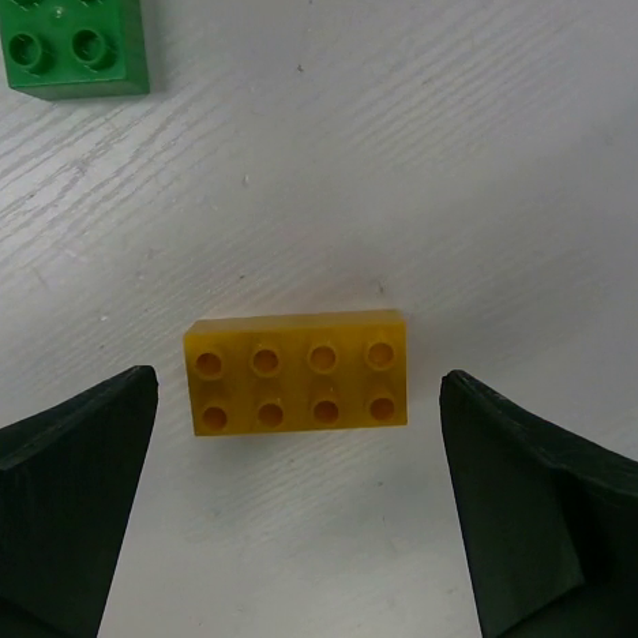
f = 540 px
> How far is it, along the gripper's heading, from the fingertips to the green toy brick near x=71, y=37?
About 0.050 meters
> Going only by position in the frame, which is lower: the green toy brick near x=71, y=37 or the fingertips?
The fingertips
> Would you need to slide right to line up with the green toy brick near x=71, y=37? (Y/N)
N
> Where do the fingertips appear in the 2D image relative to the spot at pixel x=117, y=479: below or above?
Above
